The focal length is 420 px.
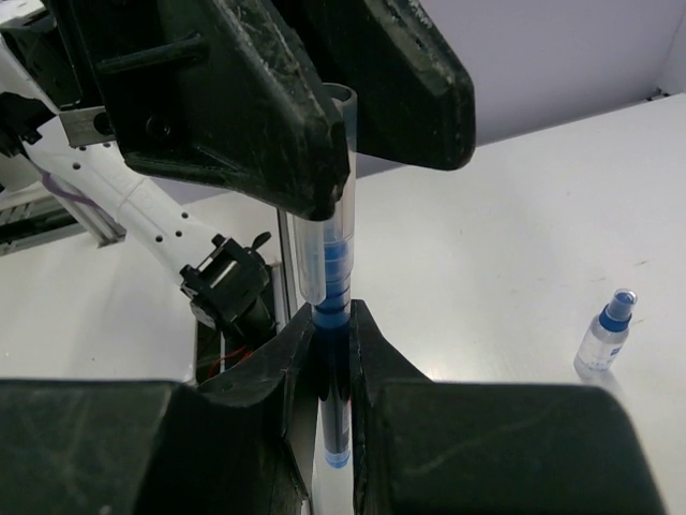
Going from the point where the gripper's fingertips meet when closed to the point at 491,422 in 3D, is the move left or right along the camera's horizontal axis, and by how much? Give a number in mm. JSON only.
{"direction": "right", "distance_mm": 16}

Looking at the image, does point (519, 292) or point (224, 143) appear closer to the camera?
point (224, 143)

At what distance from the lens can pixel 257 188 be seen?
7.2 centimetres

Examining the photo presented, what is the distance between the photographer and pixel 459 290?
0.535 meters

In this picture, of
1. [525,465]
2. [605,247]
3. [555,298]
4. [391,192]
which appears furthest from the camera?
[391,192]

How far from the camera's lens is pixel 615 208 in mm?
572

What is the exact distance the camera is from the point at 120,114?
10.1cm

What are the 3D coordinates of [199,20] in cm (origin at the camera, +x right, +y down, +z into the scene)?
(-2.6, -3.9, 7.0)

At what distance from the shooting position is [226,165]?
0.272 feet

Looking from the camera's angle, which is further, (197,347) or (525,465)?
(197,347)

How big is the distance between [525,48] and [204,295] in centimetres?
60.5

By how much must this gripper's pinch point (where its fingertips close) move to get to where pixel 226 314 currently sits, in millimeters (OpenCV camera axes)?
(-125, 44, 287)

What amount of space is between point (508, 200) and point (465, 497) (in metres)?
0.637

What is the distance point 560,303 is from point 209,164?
0.498 meters

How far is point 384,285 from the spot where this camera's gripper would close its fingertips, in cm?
41.6

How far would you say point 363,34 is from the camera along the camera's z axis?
0.071m

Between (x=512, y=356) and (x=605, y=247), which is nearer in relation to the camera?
(x=512, y=356)

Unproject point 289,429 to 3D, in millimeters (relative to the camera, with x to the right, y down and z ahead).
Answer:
(-12, 33, 79)

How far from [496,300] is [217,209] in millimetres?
483

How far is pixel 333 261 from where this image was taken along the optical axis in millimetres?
96

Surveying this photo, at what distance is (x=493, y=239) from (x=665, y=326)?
0.709ft

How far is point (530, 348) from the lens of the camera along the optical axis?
0.469m

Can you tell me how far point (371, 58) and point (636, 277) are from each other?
54.8 cm

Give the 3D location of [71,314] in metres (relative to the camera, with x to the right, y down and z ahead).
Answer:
(-0.430, 0.092, 0.637)

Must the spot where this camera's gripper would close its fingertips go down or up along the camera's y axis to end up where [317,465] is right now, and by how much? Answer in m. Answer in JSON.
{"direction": "down", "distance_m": 0.198}

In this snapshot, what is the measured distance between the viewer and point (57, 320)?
0.634 metres

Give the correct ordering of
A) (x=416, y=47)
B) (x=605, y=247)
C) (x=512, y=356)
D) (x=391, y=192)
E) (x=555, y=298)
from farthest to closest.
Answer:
1. (x=391, y=192)
2. (x=605, y=247)
3. (x=555, y=298)
4. (x=512, y=356)
5. (x=416, y=47)
